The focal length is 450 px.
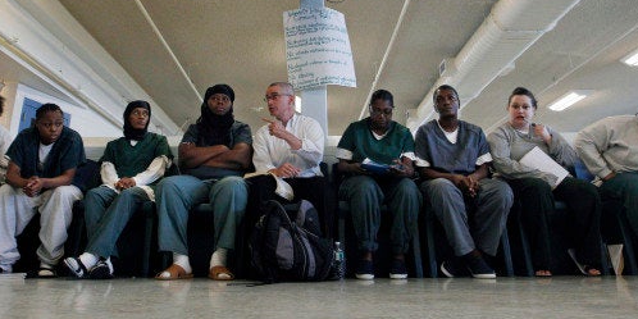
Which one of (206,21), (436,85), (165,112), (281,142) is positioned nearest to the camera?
(281,142)

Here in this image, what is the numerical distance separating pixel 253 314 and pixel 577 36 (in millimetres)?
7094

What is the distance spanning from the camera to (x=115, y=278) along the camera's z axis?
88.3 inches

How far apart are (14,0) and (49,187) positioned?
4014 mm

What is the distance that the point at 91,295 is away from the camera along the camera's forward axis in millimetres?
1344

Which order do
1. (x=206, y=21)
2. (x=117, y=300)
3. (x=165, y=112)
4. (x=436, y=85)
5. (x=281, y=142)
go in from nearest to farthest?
(x=117, y=300) < (x=281, y=142) < (x=206, y=21) < (x=436, y=85) < (x=165, y=112)

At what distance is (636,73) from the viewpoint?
7.98 m

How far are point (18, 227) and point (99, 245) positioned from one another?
25.7 inches

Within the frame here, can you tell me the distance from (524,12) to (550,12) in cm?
25

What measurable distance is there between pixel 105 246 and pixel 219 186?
25.2 inches

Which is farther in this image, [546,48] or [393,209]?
[546,48]

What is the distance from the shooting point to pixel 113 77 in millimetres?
7479

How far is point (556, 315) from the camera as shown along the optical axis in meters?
0.90

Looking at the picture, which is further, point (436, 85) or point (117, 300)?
point (436, 85)

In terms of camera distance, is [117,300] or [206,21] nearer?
[117,300]

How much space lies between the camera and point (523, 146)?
114 inches

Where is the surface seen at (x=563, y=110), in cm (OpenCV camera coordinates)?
(545, -109, 1010)

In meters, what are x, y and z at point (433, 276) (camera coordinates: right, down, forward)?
(0.60, 0.61, 2.35)

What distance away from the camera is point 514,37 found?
5.58m

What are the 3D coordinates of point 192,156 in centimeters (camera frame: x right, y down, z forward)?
(-76, -2, 267)

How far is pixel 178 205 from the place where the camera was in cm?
233

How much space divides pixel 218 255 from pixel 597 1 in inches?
224

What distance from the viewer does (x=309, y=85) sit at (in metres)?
2.91
